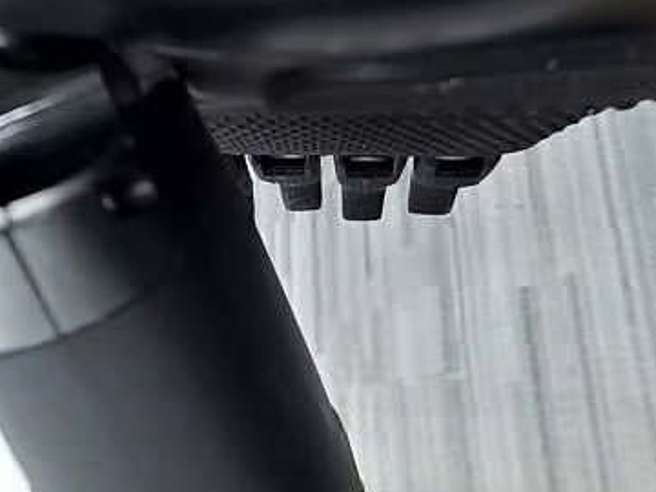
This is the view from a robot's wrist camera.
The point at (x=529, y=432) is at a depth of 82 centimetres.
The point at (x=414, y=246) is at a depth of 107 centimetres.
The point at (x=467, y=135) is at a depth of 9 centimetres.
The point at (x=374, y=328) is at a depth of 113 centimetres.
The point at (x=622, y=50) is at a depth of 6 centimetres.
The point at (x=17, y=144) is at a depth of 5 centimetres.
